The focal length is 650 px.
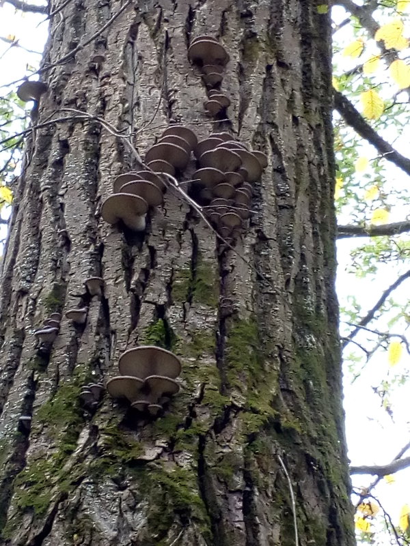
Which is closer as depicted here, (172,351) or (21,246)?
(172,351)

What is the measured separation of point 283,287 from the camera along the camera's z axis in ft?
7.16

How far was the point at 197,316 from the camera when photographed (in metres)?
1.96

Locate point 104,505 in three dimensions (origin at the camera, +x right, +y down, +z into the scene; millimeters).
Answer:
(-241, 557, 1546)

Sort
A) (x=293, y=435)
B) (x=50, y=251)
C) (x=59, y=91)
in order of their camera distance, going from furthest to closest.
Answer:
(x=59, y=91), (x=50, y=251), (x=293, y=435)

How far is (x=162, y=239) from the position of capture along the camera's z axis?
212cm

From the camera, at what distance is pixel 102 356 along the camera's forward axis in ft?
6.16

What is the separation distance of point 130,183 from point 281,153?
728 millimetres

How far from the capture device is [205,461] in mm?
1661

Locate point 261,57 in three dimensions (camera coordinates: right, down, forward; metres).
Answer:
(0.24, -0.92, 2.75)

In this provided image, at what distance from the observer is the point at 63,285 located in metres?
2.10

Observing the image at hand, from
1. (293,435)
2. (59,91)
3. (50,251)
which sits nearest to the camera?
(293,435)

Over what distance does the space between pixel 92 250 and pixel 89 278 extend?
0.45 feet

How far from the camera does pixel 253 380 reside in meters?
1.89

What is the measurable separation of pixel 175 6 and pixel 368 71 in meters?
2.52

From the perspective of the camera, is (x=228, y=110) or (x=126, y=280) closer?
(x=126, y=280)

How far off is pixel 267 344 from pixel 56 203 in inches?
36.7

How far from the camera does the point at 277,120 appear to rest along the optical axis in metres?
2.61

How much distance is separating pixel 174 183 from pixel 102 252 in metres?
0.33

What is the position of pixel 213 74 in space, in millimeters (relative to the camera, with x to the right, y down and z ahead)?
(33, -776, 2525)

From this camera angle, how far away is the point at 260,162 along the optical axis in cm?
234

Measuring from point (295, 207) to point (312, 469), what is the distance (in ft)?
3.29

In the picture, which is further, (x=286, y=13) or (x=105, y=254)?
(x=286, y=13)
